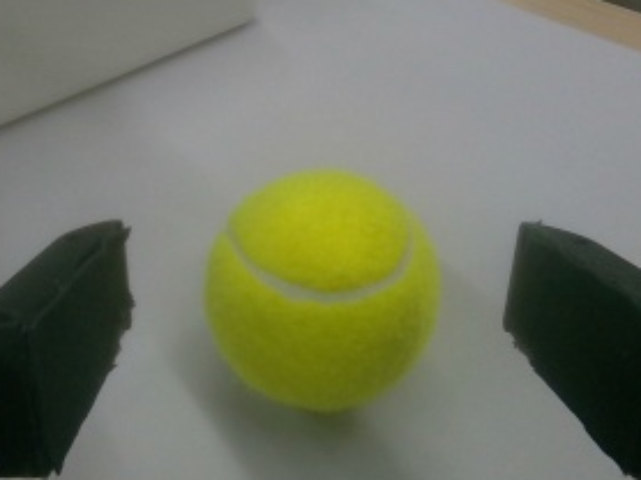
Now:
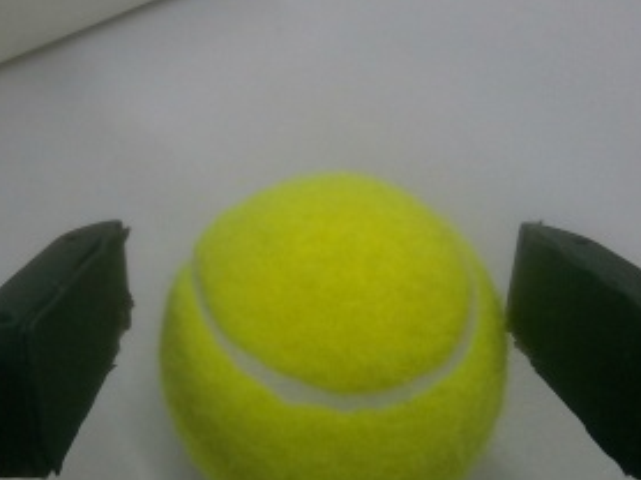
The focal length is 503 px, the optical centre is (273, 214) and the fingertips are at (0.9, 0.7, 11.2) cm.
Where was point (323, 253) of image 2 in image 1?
[313, 210]
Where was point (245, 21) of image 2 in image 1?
[255, 67]
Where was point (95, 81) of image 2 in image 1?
[133, 115]
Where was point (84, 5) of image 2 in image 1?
[124, 55]
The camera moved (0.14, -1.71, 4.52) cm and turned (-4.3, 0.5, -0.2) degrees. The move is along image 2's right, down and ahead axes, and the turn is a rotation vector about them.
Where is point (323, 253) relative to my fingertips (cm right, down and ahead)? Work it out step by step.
Same point in image 1: (313, 210)
Lens distortion: small
Without the rotation = (313, 210) rotated by (4.3, -0.5, 0.2) degrees = (309, 172)
Parallax in y = 172 − 253 = -81 px
Pixels from centre = 172 − 214 = -42 px
Depth = (focal length × move down − pixels from centre × move ahead) / parallax = (503 × (-1.71) − (-42) × 4.52) / (-81) = (-860.13 − (-189.84)) / (-81) = -670.29 / (-81) = 8.3 cm
Right of the camera = (x − centre x) × depth / focal length = (323 − 273) × 8.3 / 503 = 0.8 cm
Down from the camera = (y − centre y) × depth / focal length = (253 − 214) × 8.3 / 503 = 0.6 cm
From the fingertips = (right, down, depth) − fingertips = (0.8, 0.6, 8.3) − (0.9, 0.7, 11.2) = (-0.1, -0.1, -2.9) cm
Would closing now pinch that exact spot? maybe
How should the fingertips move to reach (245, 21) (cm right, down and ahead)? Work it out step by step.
Same point in image 1: (255, 67)
Lens distortion: small
Without the rotation = (255, 67) rotated by (4.3, -0.5, 0.2) degrees = (251, 25)
Parallax in x = 251 − 245 = 6 px, too small to triangulate
Depth ≈ 23.8 cm
Right of the camera = (x − centre x) × depth / focal length = (245 − 273) × 23.8 / 503 = -1.3 cm
Down from the camera = (y − centre y) × depth / focal length = (21 − 214) × 23.8 / 503 = -9.1 cm
From the fingertips = (right, down, depth) − fingertips = (-1.3, -9.1, 23.8) − (0.9, 0.7, 11.2) = (-2.2, -9.8, 12.6) cm
Would closing now pinch that exact spot? no
